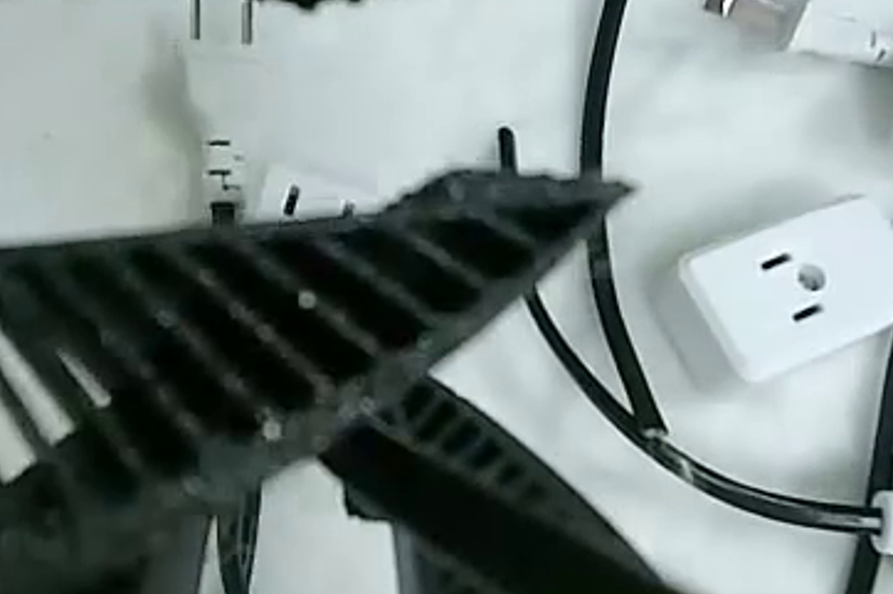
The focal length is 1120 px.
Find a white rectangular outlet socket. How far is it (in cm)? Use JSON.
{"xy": [795, 284], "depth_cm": 22.7}
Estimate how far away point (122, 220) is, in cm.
26.7
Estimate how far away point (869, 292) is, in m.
0.23
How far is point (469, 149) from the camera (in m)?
0.27
